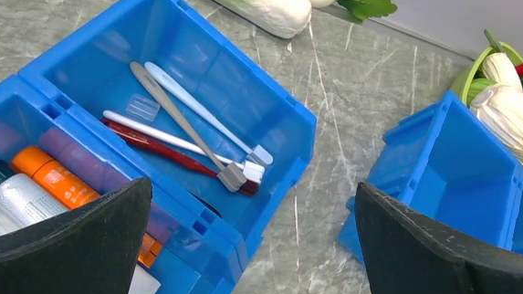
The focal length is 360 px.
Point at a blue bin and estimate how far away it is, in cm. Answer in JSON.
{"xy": [49, 107], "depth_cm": 25.5}
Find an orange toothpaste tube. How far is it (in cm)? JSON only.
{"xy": [35, 162], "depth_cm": 30.7}
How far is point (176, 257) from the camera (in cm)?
35.8
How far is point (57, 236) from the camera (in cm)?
8.6
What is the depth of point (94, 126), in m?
0.261
